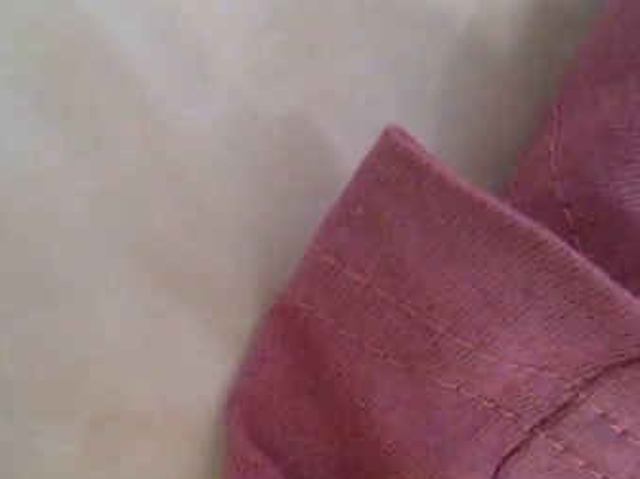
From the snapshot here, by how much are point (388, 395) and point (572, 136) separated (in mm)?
34

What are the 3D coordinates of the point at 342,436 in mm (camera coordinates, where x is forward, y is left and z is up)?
(82, -3, -22)

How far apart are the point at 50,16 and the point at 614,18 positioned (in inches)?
2.23

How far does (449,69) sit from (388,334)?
1.23 inches

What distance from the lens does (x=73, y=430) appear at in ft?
0.255

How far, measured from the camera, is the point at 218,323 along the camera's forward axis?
0.082 m

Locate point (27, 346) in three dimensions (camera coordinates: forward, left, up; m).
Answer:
(0.074, 0.029, -0.011)

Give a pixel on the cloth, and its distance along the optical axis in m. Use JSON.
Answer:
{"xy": [457, 384], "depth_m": 0.078}

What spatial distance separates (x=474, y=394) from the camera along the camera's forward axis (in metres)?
0.078

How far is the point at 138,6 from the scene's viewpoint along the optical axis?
72 millimetres

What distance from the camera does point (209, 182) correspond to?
0.078 meters

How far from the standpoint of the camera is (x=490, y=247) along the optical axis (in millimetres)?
73

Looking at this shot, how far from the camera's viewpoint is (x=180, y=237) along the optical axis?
7.8 cm

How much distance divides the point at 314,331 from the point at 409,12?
0.036 meters

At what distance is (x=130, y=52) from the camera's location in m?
0.073
